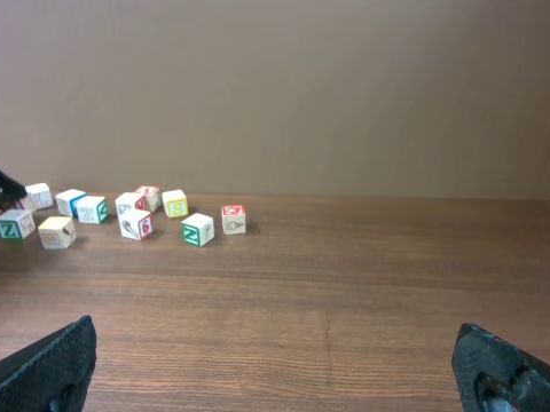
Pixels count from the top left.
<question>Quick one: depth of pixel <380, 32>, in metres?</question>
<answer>0.525</answer>
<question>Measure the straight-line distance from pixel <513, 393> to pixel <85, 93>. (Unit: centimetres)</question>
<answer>62.8</answer>
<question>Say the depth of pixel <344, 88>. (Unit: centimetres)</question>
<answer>55.9</answer>
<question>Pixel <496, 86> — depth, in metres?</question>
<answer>0.557</answer>
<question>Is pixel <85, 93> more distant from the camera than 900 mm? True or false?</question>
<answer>False</answer>
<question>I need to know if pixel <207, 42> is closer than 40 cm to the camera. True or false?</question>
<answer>False</answer>
